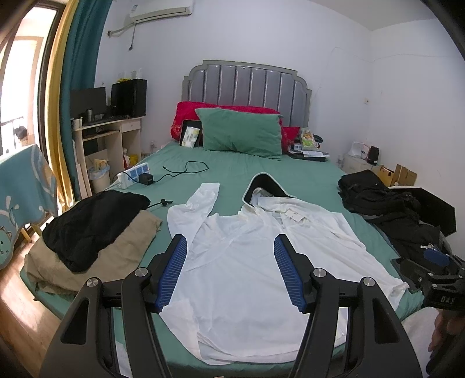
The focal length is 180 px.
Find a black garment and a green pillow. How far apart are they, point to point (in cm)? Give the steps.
Black garment: at (91, 226), depth ~ 33.9 cm
Green pillow: at (226, 130), depth ~ 132.8 cm
Difference in the image plane ~ 63.4 cm
Depth difference = 132.8 - 33.9 = 98.9 cm
Total distance = sqrt(difference in the image plane**2 + depth difference**2) = sqrt(63.4**2 + 98.9**2) = 117.5 cm
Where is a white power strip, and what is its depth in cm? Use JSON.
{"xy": [142, 168], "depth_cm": 79.0}
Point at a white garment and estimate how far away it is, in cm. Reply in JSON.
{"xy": [231, 303], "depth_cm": 30.1}
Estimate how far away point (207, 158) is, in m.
1.193
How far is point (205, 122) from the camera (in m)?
1.360
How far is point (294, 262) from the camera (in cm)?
8.1
